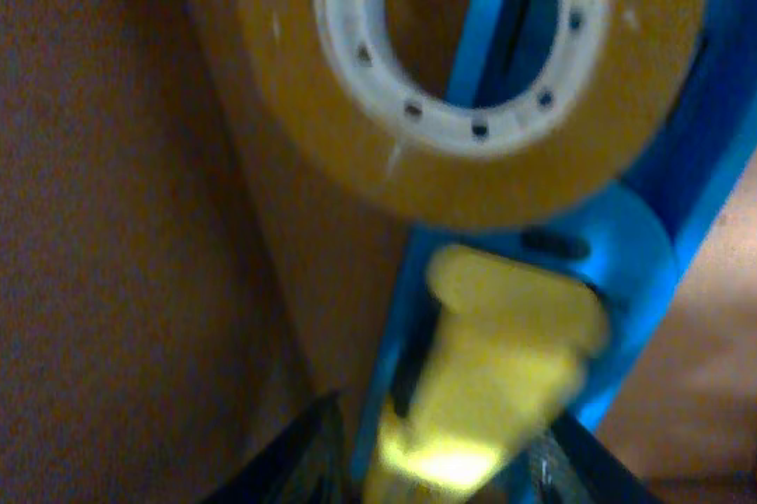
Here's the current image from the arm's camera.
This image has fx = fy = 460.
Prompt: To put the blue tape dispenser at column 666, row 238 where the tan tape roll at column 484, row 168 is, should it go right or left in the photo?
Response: left

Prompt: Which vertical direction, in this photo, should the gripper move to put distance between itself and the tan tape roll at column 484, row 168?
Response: down

